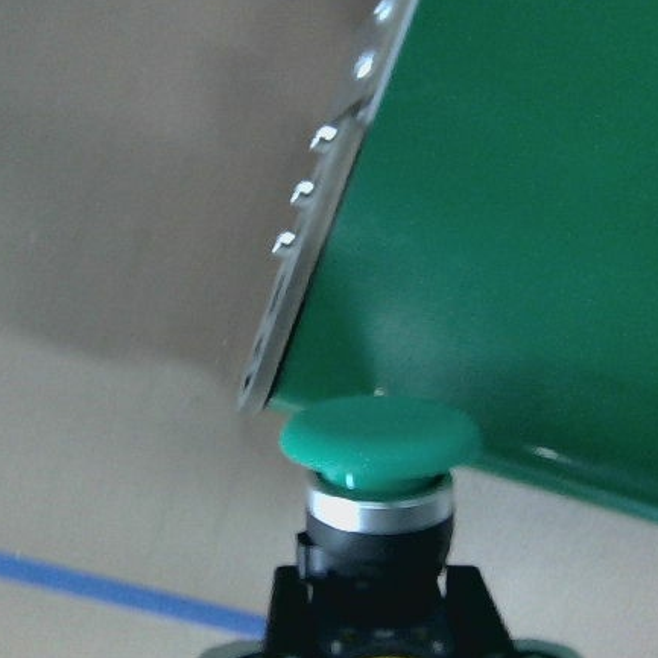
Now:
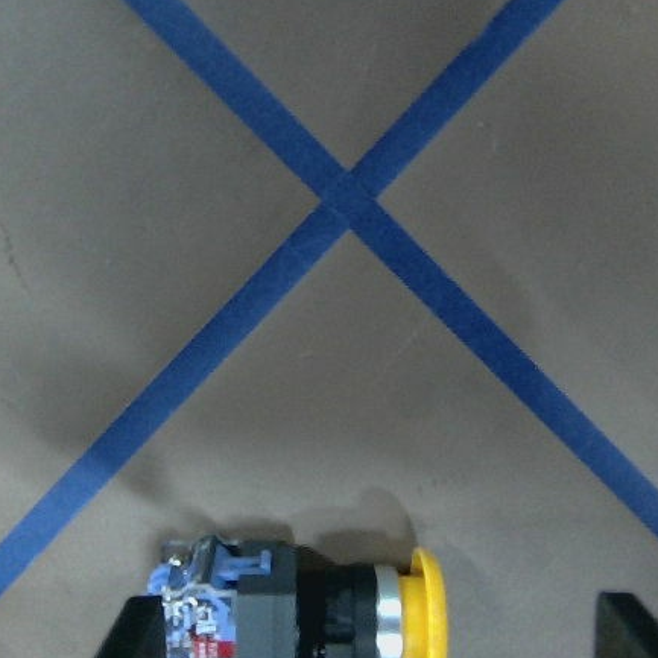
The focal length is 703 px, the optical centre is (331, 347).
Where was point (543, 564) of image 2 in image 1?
out of view
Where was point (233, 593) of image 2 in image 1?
out of view
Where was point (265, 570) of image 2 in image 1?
out of view
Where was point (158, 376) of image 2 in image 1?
out of view
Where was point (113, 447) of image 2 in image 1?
out of view
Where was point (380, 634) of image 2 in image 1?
out of view
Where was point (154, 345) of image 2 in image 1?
out of view
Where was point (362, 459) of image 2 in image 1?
out of view
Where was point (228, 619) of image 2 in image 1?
out of view
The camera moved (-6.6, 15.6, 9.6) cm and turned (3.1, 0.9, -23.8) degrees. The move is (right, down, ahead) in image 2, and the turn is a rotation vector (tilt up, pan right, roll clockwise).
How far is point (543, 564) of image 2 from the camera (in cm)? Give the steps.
Same point in image 1: out of view, so can't triangulate
Estimated depth ≈ 21.1 cm
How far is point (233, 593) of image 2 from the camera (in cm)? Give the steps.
Same point in image 1: out of view, so can't triangulate
Estimated depth ≈ 17.5 cm
